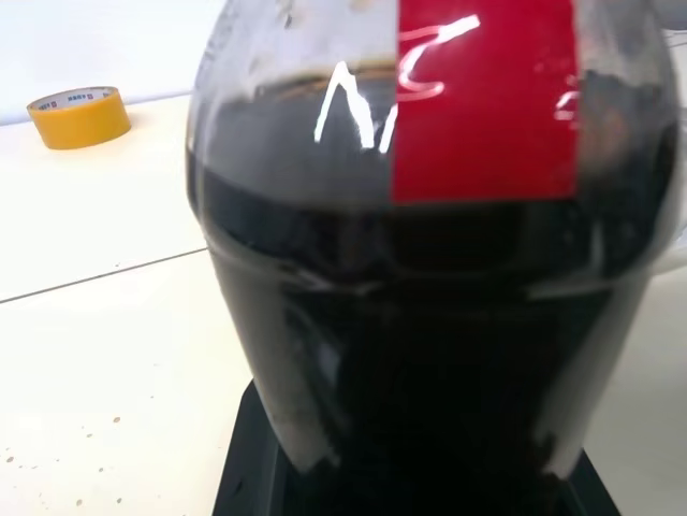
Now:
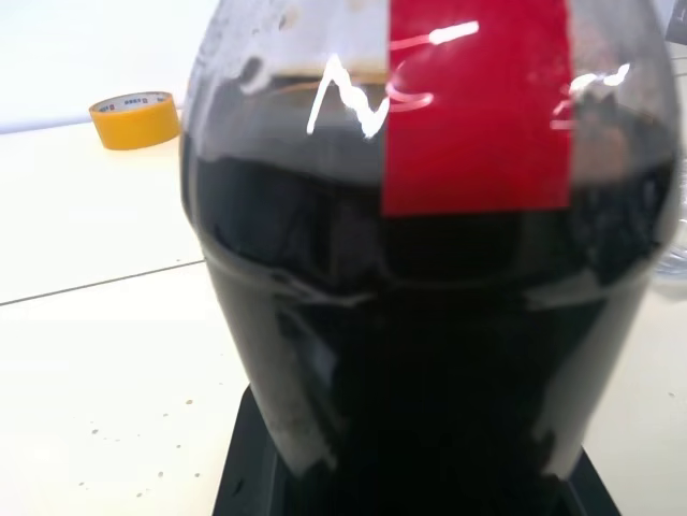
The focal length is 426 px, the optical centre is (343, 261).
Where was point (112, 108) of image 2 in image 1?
[54, 105]
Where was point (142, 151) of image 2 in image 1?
[88, 149]
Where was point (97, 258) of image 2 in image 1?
[35, 267]
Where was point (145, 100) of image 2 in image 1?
[90, 96]
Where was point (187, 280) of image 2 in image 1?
[131, 286]
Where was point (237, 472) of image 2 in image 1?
on the gripper
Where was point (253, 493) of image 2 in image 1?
on the gripper
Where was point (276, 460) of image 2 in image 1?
on the gripper
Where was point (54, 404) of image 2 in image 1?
out of view
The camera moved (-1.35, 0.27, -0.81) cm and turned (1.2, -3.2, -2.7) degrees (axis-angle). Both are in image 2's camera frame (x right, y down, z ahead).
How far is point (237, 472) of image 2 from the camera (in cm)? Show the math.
In image 1: it moves with the camera, so can't triangulate
Depth ≈ 6.6 cm
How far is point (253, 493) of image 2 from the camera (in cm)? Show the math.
In image 1: it moves with the camera, so can't triangulate
Depth ≈ 6.2 cm
